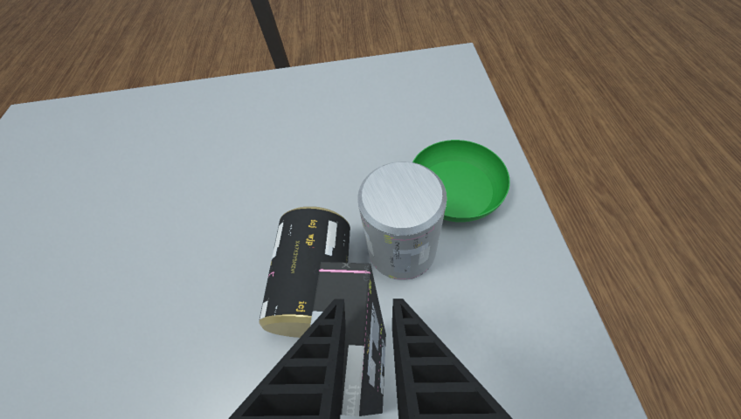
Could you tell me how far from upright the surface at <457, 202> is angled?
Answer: Approx. 90 degrees
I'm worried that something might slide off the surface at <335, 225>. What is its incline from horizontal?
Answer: Approx. 47 degrees
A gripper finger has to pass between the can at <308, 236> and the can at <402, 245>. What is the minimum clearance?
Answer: Approx. 17 millimeters
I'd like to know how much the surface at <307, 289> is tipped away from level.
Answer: Approx. 17 degrees
